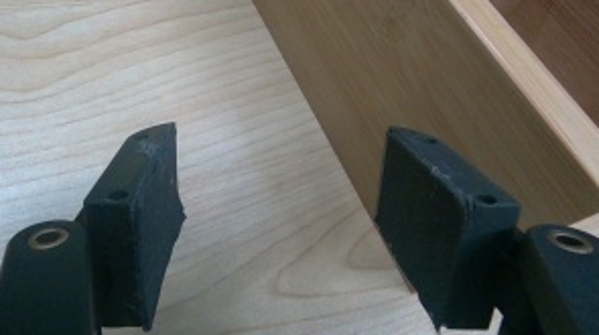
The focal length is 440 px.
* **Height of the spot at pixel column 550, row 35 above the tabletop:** 1.8 inches
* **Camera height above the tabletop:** 5.3 inches
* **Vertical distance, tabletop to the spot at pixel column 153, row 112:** 0.0 inches
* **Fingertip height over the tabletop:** 1.5 inches
